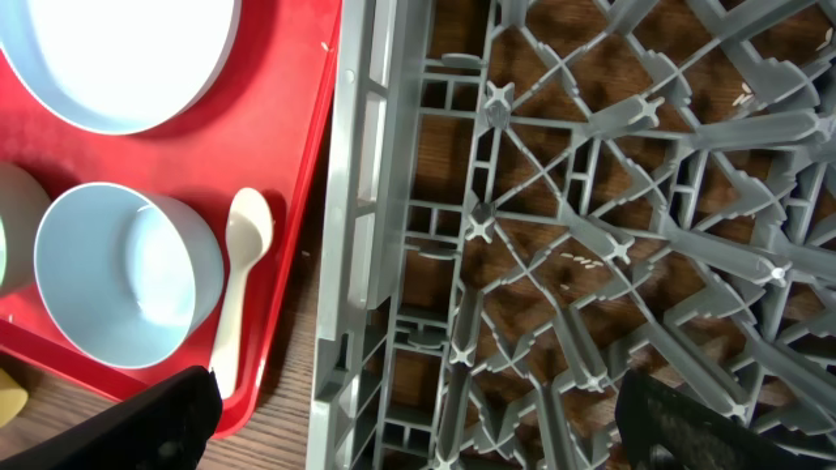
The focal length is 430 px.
[request] From which side should air be blown at the bowl near [128, 263] to move it away from the photo's middle, left or right?
[A] right
[B] left
[reply] A
[request] To slide the red tray near [239, 142] away from the centre of the photo, which side of it should you push on, left or right?
[A] left
[B] right
[reply] B
